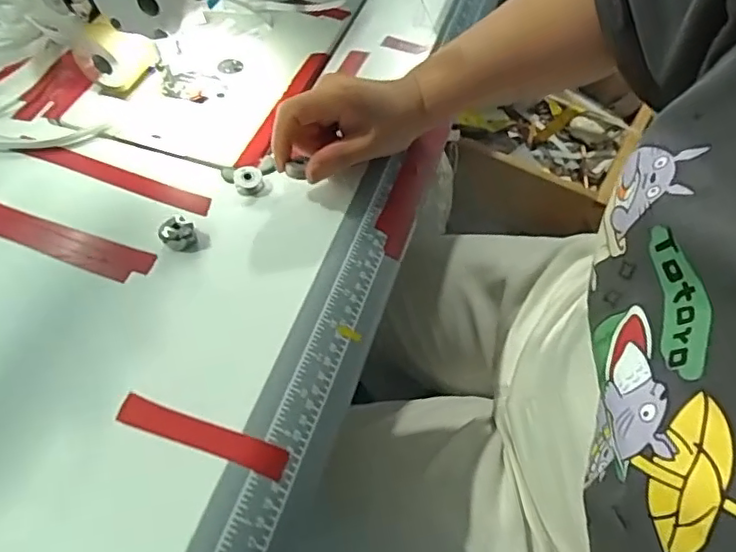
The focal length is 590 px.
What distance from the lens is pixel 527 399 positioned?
0.469 metres

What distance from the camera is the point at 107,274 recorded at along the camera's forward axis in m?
0.385

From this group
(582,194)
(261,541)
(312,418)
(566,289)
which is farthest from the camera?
(582,194)

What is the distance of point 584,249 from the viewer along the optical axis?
57.4 centimetres

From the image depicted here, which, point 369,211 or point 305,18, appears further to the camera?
point 305,18

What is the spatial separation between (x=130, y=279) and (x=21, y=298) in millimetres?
67

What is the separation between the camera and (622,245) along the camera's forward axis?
290 mm

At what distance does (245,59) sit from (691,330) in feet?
1.421

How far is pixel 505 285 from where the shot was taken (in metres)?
0.563

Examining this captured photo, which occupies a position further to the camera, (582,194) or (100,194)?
(582,194)

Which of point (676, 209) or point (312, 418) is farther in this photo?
point (312, 418)

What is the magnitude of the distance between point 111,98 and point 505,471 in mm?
443

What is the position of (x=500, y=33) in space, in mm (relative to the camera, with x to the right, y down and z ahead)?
(100, -183, 443)

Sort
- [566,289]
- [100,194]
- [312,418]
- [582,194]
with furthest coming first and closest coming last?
[582,194], [566,289], [100,194], [312,418]

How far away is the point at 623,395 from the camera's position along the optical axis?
0.260 meters

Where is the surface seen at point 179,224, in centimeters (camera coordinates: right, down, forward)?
(-13.0, -3.5, 40.3)

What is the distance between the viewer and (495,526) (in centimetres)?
43.5

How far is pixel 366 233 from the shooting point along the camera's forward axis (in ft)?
1.382

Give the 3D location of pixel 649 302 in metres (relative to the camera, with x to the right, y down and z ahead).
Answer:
(0.132, 0.012, 0.274)

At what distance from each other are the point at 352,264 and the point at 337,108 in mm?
110

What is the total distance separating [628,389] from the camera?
25.9 centimetres

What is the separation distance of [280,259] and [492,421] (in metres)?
0.240

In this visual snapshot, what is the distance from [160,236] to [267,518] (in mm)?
200
